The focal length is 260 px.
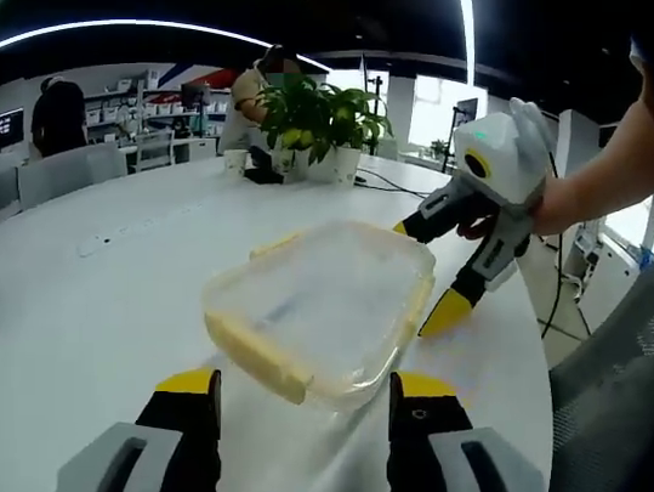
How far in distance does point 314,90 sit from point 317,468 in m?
0.749

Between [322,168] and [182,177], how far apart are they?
423 mm

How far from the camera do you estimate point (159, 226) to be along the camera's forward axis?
1.164 feet

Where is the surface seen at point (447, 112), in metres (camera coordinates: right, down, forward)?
(2.677, -2.911, 4.628)

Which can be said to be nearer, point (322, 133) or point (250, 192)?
point (250, 192)

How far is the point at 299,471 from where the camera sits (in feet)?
0.334

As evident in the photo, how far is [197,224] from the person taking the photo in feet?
1.243

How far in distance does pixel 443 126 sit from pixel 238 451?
5.968m

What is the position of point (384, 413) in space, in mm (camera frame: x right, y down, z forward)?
(41, 112, 144)

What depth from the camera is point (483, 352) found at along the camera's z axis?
20.1 centimetres

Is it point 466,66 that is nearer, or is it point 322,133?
point 322,133

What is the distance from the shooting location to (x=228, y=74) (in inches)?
185.30

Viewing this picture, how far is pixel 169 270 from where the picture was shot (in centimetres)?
25.5

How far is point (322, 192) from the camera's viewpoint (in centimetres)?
62.8

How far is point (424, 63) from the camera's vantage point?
446.7 centimetres

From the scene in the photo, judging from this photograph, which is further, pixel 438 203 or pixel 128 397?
pixel 438 203

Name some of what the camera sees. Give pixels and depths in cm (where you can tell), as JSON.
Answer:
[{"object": "white table", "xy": [56, 305]}, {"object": "clear food container", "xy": [323, 305]}, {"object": "potted plant", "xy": [317, 125], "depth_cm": 62.4}]

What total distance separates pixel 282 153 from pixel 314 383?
73.5 centimetres
